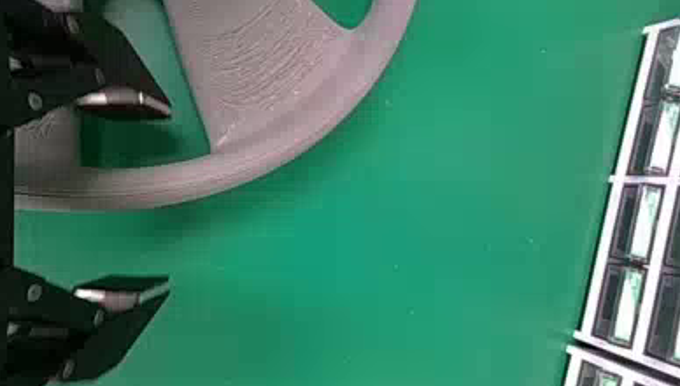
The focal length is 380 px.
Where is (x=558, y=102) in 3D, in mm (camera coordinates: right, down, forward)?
(200, -83, 351)

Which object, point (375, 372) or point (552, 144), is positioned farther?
point (552, 144)

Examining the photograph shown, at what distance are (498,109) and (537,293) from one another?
0.173 meters

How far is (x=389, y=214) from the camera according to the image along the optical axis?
27.9 centimetres

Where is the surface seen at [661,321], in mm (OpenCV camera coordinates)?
(275, 110, 325)

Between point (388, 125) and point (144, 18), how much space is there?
170mm

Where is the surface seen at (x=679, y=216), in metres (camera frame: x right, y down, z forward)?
(0.297, 0.021, 0.335)

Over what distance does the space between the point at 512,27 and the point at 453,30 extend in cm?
6.5

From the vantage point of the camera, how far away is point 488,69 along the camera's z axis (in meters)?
0.312

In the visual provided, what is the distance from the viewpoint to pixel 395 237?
0.280 meters

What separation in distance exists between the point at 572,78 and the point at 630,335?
9.46 inches

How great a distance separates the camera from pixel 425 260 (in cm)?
29.1

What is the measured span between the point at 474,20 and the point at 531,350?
296 millimetres

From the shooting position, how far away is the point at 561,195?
0.359m

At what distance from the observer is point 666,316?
32.3 centimetres

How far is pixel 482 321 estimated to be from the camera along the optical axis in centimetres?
32.1

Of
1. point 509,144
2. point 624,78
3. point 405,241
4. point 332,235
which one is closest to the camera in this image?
point 332,235

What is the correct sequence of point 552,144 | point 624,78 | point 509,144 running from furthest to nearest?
point 624,78 → point 552,144 → point 509,144

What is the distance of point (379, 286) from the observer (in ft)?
0.904

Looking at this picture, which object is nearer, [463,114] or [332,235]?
[332,235]

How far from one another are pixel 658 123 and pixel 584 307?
191mm

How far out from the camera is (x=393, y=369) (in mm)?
283

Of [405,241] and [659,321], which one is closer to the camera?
[405,241]
